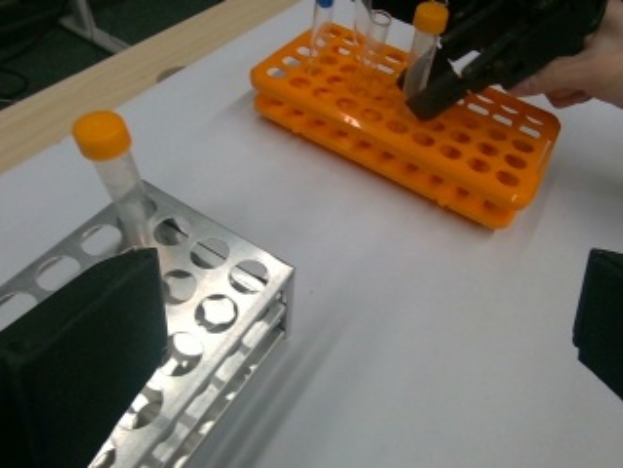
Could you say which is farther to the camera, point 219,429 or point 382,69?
point 382,69

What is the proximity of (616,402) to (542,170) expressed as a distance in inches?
6.43

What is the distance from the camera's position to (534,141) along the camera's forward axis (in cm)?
32.5

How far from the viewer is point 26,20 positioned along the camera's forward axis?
5.365 ft

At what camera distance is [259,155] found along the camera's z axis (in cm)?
35.9

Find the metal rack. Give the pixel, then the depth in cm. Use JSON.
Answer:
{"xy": [211, 293], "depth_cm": 19.5}

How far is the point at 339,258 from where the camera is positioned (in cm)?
30.2

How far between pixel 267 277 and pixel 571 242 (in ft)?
0.85

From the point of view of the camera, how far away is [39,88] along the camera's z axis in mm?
1429

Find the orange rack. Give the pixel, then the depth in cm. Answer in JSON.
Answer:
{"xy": [462, 166], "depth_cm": 30.0}

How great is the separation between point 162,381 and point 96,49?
5.744ft

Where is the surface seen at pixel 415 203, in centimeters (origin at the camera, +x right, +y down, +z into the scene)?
(8.5, -2.4, 33.9)

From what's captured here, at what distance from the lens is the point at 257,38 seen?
472 millimetres

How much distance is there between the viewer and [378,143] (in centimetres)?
32.0

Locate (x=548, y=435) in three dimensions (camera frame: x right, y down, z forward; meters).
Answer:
(0.138, 0.118, 0.238)

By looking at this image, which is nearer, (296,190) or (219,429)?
(219,429)

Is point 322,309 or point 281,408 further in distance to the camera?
point 322,309

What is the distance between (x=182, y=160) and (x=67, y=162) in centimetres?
8.6

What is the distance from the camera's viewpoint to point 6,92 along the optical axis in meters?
1.40
